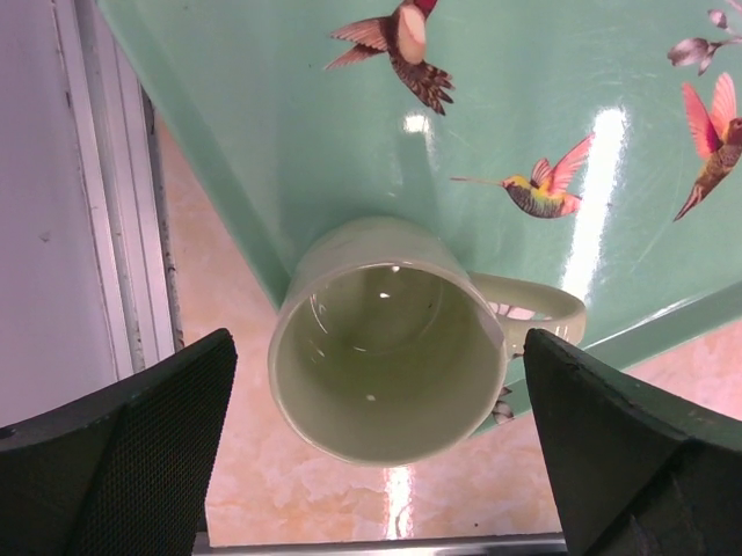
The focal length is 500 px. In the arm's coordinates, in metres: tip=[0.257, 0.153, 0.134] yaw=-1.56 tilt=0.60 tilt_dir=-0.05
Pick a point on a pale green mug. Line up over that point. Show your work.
Pale green mug: at (386, 348)
Going straight down, the gripper lands at: (371, 254)
Error right in the image ≈ 0.008 m
Error up in the image ≈ -0.052 m
Image right, in the arm's axes = (cos(yaw), sin(yaw)) = (cos(-1.56), sin(-1.56)) = (0.011, -1.000)
Image up, in the arm's axes = (-sin(yaw), cos(yaw)) = (1.000, 0.011)
Move = error right × image right + error up × image up = 0.008 × (0.011, -1.000) + (-0.052) × (1.000, 0.011) = (-0.052, -0.009) m
Target = tip + move = (0.257, 0.153) + (-0.052, -0.009) = (0.205, 0.144) m
Distance to move = √((-0.052)² + (-0.009)²) = 0.053 m
Lined up before the move (within 0.02 m)? 0.053 ≥ 0.02, so no
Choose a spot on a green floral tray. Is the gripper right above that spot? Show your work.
Green floral tray: at (262, 93)
Going straight down, the gripper lands at: (371, 254)
Error right in the image ≈ -0.050 m
Error up in the image ≈ 0.080 m
Image right, in the arm's axes = (cos(yaw), sin(yaw)) = (cos(-1.56), sin(-1.56)) = (0.011, -1.000)
Image up, in the arm's axes = (-sin(yaw), cos(yaw)) = (1.000, 0.011)
Move = error right × image right + error up × image up = -0.050 × (0.011, -1.000) + 0.080 × (1.000, 0.011) = (0.079, 0.051) m
Target = tip + move = (0.257, 0.153) + (0.079, 0.051) = (0.336, 0.204) m
Distance to move = √(0.079² + 0.051²) = 0.094 m
Lined up (within 0.02 m)? 0.094 ≥ 0.02, so no
